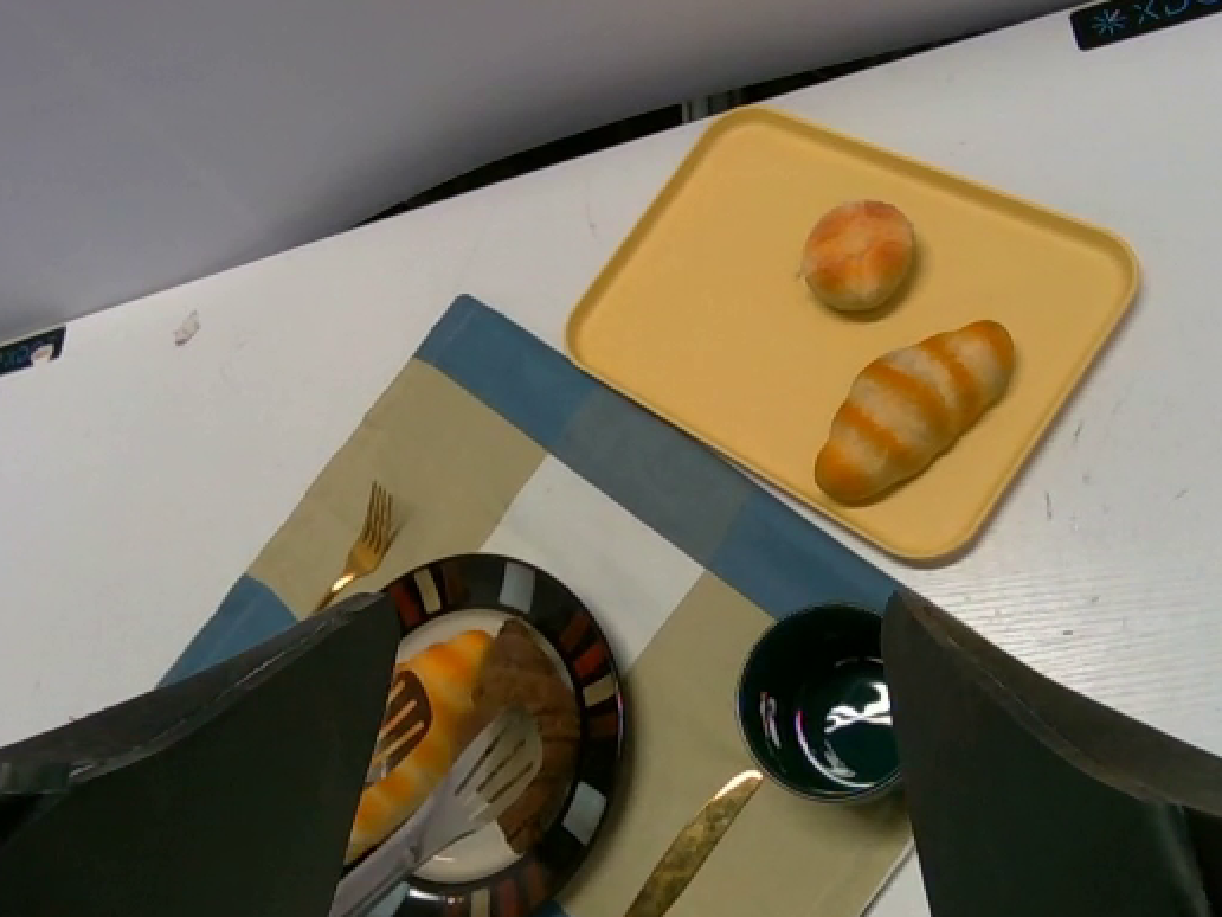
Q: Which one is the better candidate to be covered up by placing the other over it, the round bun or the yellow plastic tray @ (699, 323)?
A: the round bun
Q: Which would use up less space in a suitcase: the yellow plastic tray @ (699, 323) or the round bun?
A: the round bun
